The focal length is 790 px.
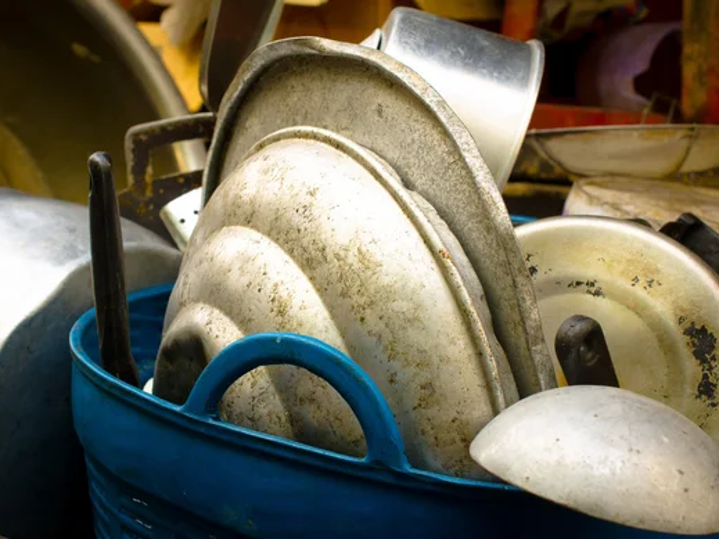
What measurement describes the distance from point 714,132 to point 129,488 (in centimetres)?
112

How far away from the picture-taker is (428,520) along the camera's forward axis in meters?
0.47

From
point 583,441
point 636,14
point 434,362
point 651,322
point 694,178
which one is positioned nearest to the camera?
point 583,441

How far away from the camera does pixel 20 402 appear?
30.3 inches

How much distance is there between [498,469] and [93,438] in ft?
1.16

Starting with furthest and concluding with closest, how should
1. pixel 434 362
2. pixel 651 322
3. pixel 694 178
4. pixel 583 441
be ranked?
1. pixel 694 178
2. pixel 651 322
3. pixel 434 362
4. pixel 583 441

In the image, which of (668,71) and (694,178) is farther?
(668,71)

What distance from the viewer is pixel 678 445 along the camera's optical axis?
425 millimetres

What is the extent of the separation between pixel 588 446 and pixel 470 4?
1.43 metres

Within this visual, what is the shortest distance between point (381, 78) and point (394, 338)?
0.20m

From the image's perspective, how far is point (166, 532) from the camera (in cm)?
58

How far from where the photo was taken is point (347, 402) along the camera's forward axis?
499 mm

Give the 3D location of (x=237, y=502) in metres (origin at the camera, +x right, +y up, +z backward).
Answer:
(-0.08, -0.15, -0.52)

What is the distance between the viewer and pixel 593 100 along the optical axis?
5.94 feet

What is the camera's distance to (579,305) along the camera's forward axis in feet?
2.20

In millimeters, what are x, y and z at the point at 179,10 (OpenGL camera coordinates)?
(-372, 534, -1622)

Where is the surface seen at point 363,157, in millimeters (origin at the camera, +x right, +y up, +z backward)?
(3, 81, -568)

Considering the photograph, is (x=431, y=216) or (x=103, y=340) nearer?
(x=431, y=216)

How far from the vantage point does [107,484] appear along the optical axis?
64 centimetres

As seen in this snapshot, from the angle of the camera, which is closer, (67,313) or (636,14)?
(67,313)

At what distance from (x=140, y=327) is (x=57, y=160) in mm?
712

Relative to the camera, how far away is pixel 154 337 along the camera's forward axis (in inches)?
37.1

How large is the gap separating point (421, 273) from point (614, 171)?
2.88ft
